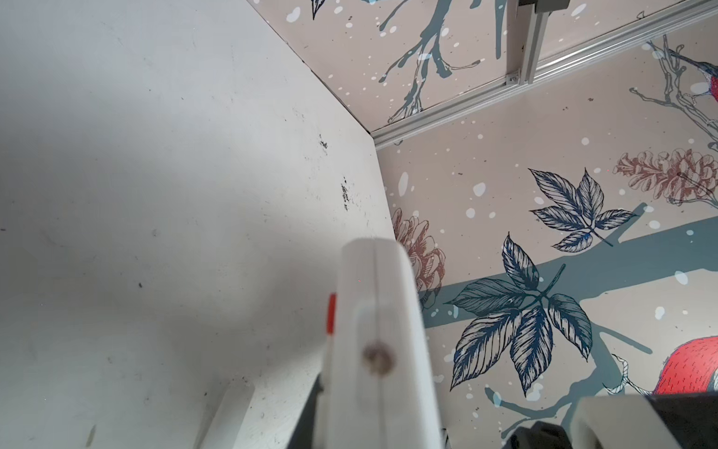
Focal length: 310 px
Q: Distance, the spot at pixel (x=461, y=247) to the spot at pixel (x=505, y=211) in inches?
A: about 5.2 inches
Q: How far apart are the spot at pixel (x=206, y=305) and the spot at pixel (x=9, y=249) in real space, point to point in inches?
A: about 4.4 inches
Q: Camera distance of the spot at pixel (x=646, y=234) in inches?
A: about 25.4 inches
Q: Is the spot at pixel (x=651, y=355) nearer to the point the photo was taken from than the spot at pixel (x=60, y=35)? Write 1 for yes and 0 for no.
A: 0
